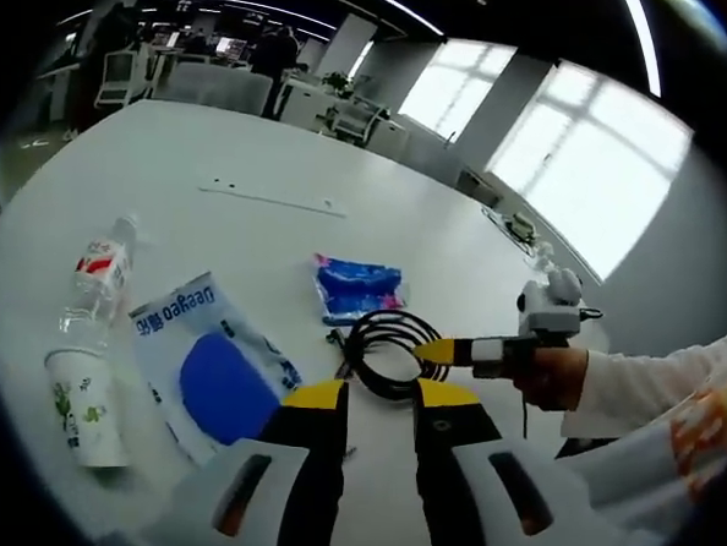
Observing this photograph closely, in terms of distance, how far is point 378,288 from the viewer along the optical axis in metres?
0.355

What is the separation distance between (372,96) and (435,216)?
16.514ft

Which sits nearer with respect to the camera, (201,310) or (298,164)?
(201,310)

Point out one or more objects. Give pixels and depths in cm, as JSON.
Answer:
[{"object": "tissue pack", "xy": [356, 287], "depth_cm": 33.4}, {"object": "blue-and-white pouch", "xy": [216, 367], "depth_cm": 18.5}, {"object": "table", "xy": [225, 160], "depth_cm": 45.0}]

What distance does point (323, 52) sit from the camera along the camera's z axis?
380.7cm

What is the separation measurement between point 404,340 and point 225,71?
43.69 inches

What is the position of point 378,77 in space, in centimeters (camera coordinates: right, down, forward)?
(24.8, -411.3, 432.7)

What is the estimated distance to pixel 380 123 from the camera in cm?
293.6

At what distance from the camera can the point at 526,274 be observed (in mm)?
856

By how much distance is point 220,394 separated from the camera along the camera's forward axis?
17.2 cm

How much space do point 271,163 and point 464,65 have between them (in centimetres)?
388.7

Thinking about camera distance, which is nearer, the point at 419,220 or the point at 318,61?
the point at 419,220

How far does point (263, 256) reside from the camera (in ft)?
1.060

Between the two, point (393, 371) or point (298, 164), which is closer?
point (393, 371)

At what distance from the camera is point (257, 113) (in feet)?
2.750

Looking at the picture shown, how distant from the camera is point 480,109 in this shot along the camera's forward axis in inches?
97.29

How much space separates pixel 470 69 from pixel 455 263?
3.721 meters

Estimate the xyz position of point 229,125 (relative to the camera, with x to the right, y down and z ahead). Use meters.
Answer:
(-0.408, -0.433, 0.605)
